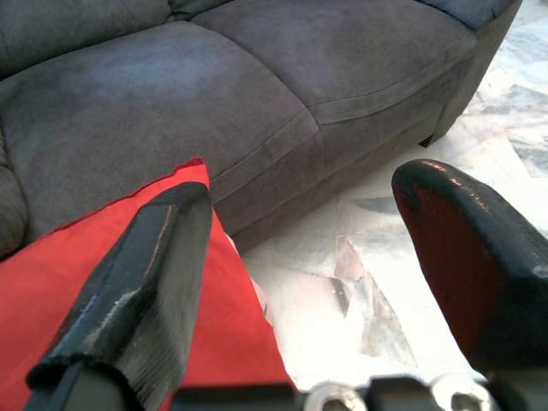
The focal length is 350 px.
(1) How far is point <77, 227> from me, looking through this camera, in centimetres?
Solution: about 43.5 centimetres
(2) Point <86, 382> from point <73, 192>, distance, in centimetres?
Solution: about 50.3 centimetres
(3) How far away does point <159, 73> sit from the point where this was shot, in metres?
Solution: about 0.637 metres
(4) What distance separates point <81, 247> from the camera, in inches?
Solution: about 16.2 inches
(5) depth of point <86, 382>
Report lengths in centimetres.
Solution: about 5.1 centimetres
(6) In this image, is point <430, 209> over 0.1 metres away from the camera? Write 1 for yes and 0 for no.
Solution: 0
